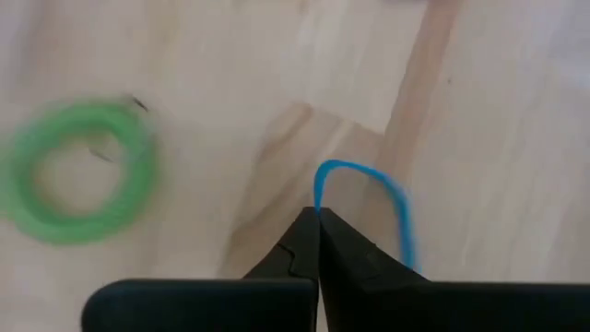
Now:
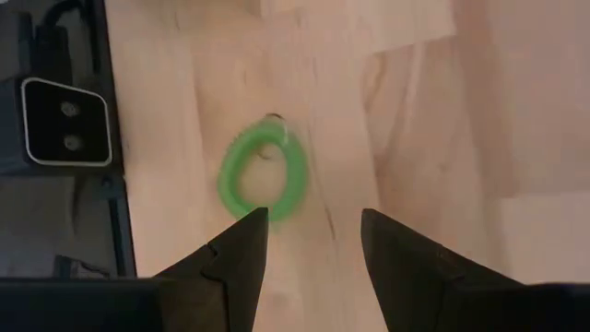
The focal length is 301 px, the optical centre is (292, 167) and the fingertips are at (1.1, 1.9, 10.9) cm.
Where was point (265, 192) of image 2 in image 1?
[76, 196]
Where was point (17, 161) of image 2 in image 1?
out of view
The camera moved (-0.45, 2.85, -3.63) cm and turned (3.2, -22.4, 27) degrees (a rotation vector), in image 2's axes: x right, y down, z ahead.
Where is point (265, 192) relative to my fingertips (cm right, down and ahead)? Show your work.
Same point in image 1: (76, 196)
Lens distortion: small
Without the rotation = (76, 196) rotated by (-3.2, 22.4, -27) degrees = (249, 264)
Shift in y = 264 - 192 = 72 px
Pixels from centre = 264 - 167 = 97 px
Depth = (focal length * move down - pixels from centre * move ahead) / shift = (301 * 2.85 - 97 * (-3.63)) / 72 = (857.85 - (-352.11)) / 72 = 1209.96 / 72 = 16.8 cm
Right of the camera = (x - centre x) * depth / focal length = (265 - 292) * 16.8 / 301 = -1.5 cm
Down from the camera = (y - centre y) * depth / focal length = (192 - 167) * 16.8 / 301 = 1.4 cm
From the fingertips = (right, down, depth) - fingertips = (-1.5, 1.4, 16.8) - (1.1, 1.9, 10.9) = (-2.6, -0.5, 5.9) cm
Between the fingers? no
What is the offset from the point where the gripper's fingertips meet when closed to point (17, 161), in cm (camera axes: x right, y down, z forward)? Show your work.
Same point in image 1: out of view, so can't triangulate
Depth by eye ~ 13.9 cm
Right of the camera ~ -12.9 cm
Down from the camera ~ -0.3 cm
From the fingertips = (right, down, depth) - fingertips = (-12.9, -0.3, 13.9) - (1.1, 1.9, 10.9) = (-14.0, -2.2, 3.0) cm
Between the fingers? no
